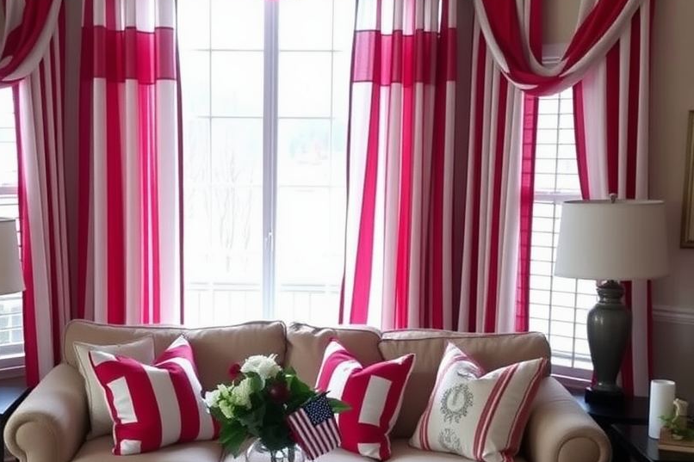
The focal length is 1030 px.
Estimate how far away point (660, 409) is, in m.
3.891
